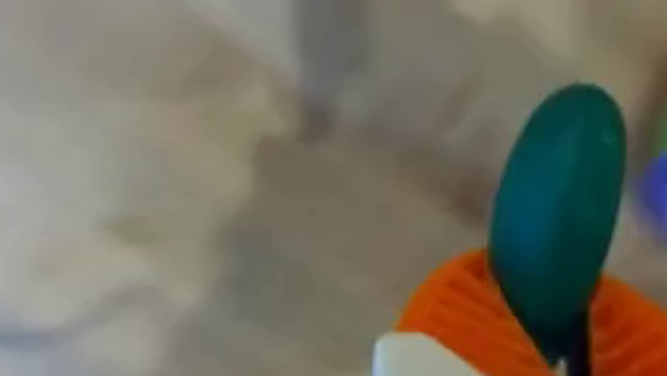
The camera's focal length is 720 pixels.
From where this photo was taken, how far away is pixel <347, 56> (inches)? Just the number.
11.4
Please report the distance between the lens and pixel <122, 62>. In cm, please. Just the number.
27.6
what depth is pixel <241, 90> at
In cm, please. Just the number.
28.6
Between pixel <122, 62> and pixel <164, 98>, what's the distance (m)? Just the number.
0.019
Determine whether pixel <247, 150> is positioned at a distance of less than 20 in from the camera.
yes
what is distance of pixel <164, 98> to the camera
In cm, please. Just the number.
28.2
